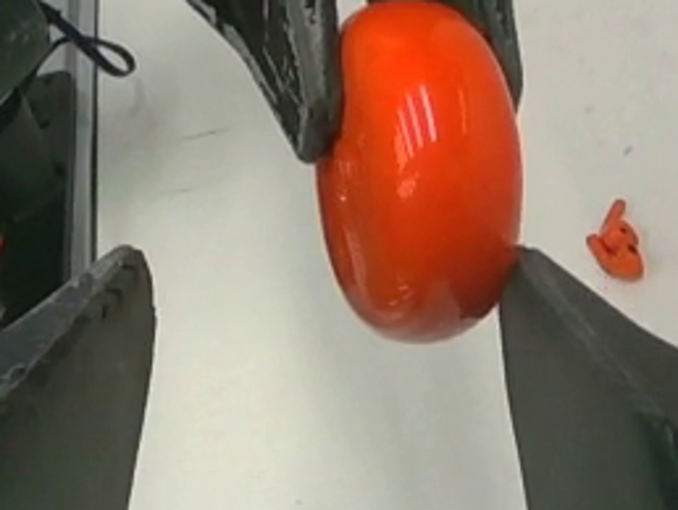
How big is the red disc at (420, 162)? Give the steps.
Actual span ≈ 4.6 cm
Opposite edges: (420, 1), (420, 340)
Span in pixels = 340 - 1 = 339 px
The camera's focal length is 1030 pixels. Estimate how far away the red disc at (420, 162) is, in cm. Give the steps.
Depth = focal length × actual span / span in pixels = 1030 × 4.6 / 339 = 14.0 cm
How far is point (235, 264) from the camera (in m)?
0.50
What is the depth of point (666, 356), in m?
0.10
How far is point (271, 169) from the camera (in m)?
0.54
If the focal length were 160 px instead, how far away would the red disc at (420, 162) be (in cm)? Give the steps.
Depth = focal length × actual span / span in pixels = 160 × 4.6 / 339 = 2.2 cm
